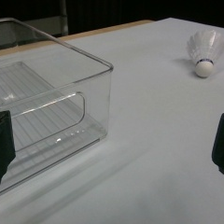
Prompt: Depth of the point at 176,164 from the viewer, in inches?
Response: Approximately 7.6 in.

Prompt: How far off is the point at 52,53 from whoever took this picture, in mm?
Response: It's roughly 252 mm from the lens.

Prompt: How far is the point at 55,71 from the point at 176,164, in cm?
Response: Roughly 18.5 cm in a straight line.

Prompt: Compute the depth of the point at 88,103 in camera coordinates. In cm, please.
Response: Depth: 17.4 cm.

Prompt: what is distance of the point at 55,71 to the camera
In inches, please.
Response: About 10.5 in from the camera.

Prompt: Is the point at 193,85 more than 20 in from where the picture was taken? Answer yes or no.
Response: No

